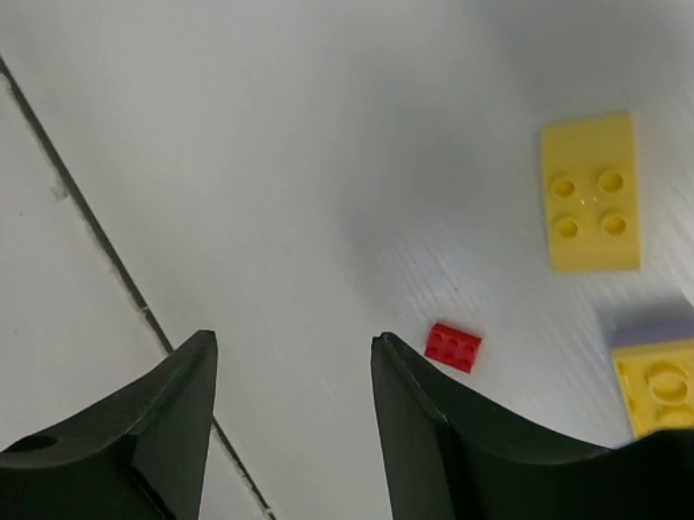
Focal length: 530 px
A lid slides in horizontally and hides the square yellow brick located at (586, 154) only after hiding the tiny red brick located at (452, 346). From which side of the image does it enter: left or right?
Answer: Left
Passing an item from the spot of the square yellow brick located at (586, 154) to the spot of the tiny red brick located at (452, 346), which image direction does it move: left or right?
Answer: Left
